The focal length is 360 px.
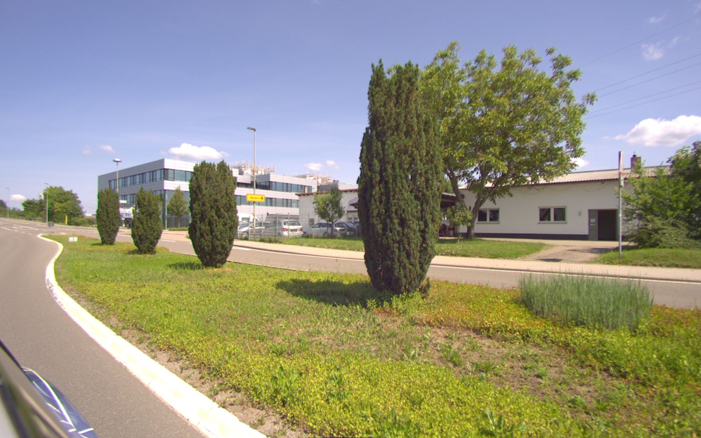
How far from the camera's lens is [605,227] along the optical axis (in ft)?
98.5

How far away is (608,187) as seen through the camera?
25201 millimetres

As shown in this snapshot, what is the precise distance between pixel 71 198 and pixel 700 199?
99043 mm

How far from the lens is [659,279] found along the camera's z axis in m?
9.00

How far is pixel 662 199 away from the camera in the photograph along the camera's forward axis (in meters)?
14.2

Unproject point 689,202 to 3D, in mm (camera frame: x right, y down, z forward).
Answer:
(13311, -584, 14096)

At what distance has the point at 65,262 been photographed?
14.4m

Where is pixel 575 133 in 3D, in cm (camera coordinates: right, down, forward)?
(1260, -452, 1994)

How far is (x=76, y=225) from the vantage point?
65.9 meters

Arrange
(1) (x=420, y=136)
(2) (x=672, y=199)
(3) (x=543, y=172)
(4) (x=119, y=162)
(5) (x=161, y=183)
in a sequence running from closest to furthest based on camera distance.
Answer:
(1) (x=420, y=136), (2) (x=672, y=199), (3) (x=543, y=172), (4) (x=119, y=162), (5) (x=161, y=183)

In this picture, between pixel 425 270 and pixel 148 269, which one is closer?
pixel 425 270

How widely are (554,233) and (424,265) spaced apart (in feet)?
84.8

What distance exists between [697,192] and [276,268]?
16.2 metres

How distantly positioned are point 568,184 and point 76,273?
2890 centimetres

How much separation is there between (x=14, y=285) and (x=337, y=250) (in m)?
12.4

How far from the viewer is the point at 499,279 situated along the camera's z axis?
31.1ft

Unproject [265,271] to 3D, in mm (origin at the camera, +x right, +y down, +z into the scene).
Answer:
(-2376, 1557, 10864)

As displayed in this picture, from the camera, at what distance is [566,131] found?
66.2ft

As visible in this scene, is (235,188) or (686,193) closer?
(235,188)

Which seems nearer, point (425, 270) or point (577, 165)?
point (425, 270)

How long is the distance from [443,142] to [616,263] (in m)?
9.24

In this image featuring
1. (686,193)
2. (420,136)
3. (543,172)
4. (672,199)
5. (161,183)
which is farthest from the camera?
(161,183)

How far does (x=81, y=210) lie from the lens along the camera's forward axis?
69684 millimetres
